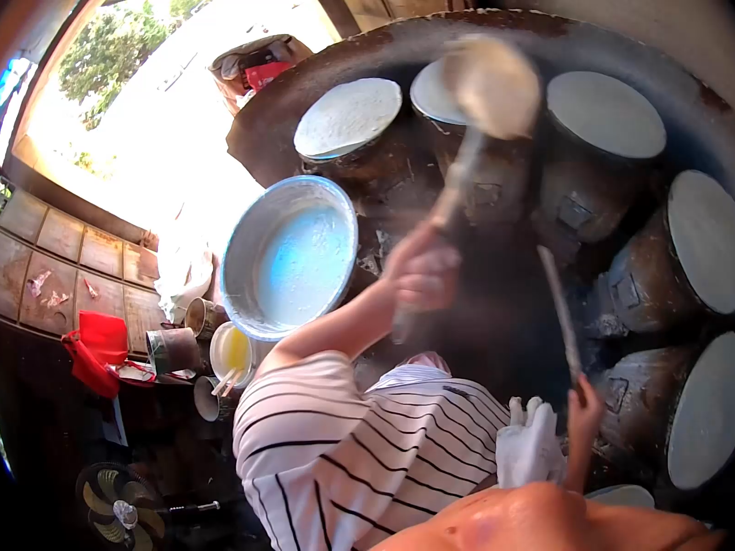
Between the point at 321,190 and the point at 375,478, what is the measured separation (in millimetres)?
885

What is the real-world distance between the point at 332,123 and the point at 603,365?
1.487m

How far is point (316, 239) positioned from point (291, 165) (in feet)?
1.680

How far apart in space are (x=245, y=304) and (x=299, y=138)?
604mm

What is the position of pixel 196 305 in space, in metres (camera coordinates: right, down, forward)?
(-1.186, 0.212, 1.692)

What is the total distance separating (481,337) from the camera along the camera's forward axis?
1149mm

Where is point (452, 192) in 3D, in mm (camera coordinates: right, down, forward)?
(82, -81, 256)

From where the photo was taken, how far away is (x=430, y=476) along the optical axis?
160 mm

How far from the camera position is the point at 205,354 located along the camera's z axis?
163.7cm

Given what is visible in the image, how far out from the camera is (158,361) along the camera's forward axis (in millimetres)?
1313

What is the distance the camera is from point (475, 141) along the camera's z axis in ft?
0.772

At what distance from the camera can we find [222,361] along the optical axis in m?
1.058

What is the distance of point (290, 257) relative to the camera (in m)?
0.990

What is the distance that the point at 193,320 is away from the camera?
1.746 meters

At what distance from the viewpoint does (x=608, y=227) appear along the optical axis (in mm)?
700

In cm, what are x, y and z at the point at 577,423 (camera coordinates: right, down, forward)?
(34.4, 25.5, 32.4)

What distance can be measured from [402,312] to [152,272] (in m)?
2.551
